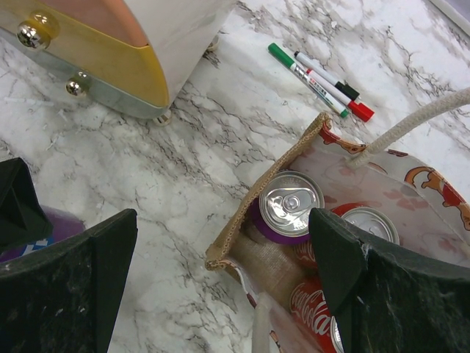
Does the beverage at <280, 212> lie closer than 4 cm to the tips of the claw? Nope.
Quick check: fingertips to the pale loop handle at <454, 101>, along the approach axis, how far? Round it. 3 cm.
How much more must the gripper move forward for its fingers to be level with the canvas bag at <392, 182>? Round it. 6 cm.
I need to line up with the pale loop handle at <454, 101>. How far sideways? Round it. Right 11 cm.
L/R offset to the canvas bag from the tips? Round it. Right 13 cm.
